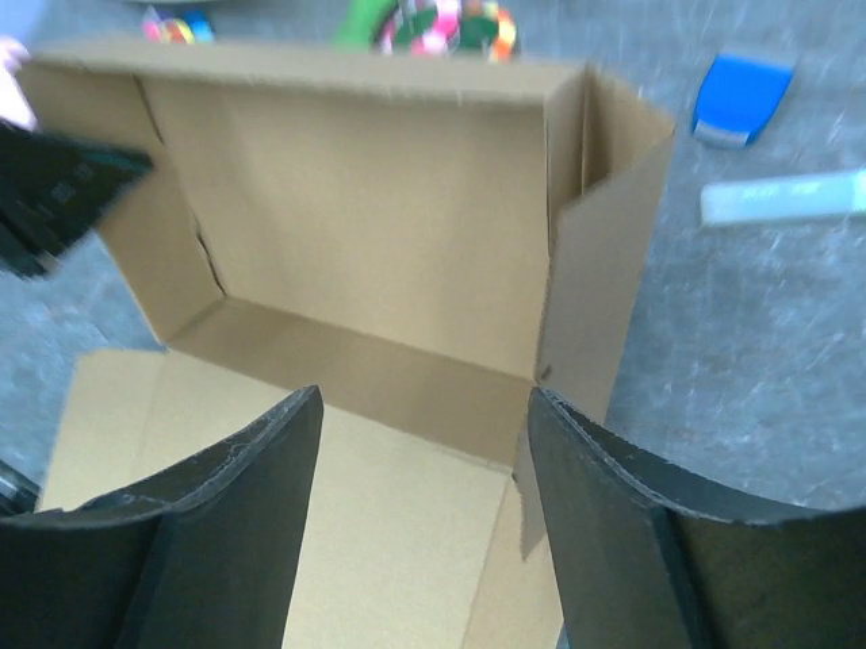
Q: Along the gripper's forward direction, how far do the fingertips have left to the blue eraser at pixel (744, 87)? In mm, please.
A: 219 millimetres.
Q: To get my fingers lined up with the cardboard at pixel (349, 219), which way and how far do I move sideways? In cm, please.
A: Left 4.2 centimetres.
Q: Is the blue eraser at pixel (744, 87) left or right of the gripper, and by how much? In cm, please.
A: Right 18.5 centimetres.
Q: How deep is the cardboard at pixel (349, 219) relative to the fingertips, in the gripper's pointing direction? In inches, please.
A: 6.1 inches.
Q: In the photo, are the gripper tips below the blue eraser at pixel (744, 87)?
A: Yes.
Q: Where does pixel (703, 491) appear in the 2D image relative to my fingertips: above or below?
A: Below.
